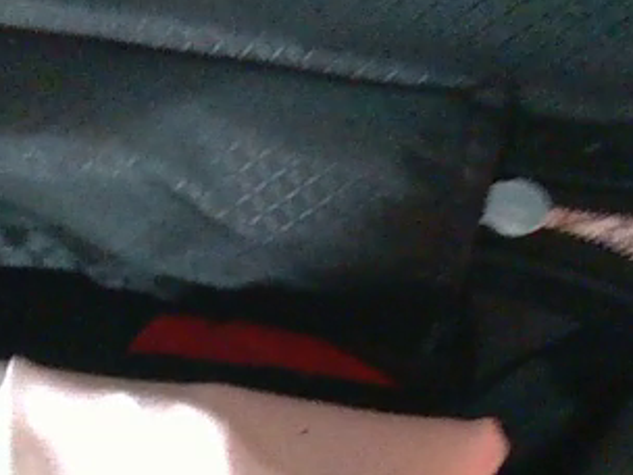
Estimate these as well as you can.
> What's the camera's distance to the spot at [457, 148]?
The spot at [457, 148] appears at a camera distance of 16.4 cm.
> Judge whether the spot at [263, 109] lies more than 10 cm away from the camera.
yep
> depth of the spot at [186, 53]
Along the camera's viewing axis, the spot at [186, 53] is 18.0 cm out.
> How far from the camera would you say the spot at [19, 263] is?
From where the picture was taken, the spot at [19, 263] is about 21.8 cm away.
